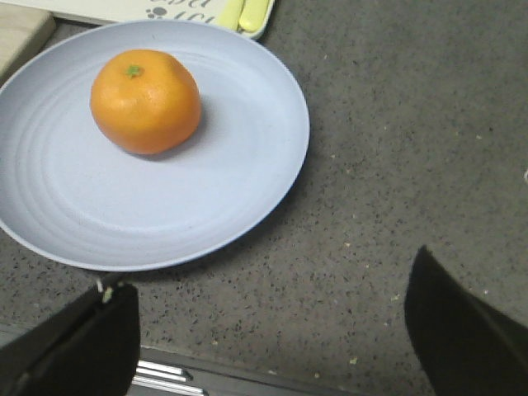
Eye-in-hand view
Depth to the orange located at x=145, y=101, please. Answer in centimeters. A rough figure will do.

around 26 cm

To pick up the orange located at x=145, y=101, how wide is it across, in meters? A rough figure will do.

around 0.07 m

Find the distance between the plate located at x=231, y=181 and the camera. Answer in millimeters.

around 290 mm

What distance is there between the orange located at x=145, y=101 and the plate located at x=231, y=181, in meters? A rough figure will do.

around 0.08 m

